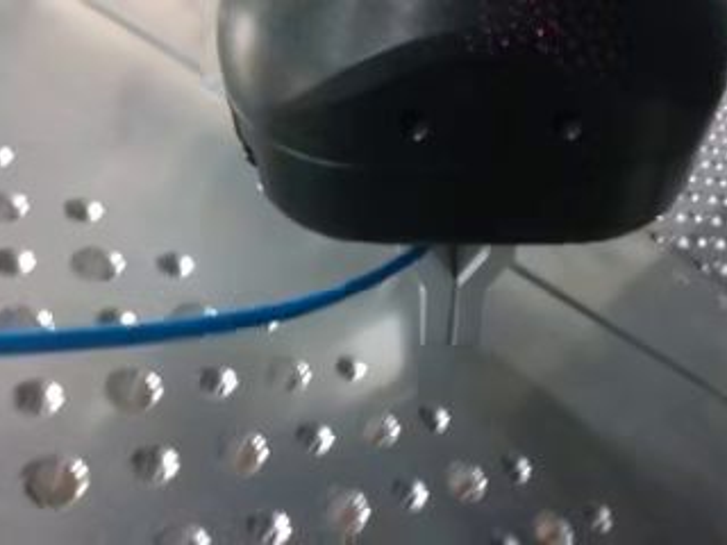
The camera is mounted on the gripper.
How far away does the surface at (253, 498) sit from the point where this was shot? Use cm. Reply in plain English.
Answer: The distance between the lens and the surface at (253, 498) is 11.0 cm.
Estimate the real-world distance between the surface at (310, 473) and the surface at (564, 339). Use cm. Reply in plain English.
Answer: Straight-line distance, the surface at (310, 473) to the surface at (564, 339): 8.9 cm.
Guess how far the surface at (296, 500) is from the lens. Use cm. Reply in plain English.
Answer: From the viewpoint of this photo, the surface at (296, 500) is 11.3 cm away.
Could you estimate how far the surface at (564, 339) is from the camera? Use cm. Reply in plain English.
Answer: The range from the camera to the surface at (564, 339) is 17.9 cm.
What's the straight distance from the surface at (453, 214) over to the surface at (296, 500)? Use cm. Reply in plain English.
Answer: The distance separating the surface at (453, 214) and the surface at (296, 500) is roughly 5.6 cm.
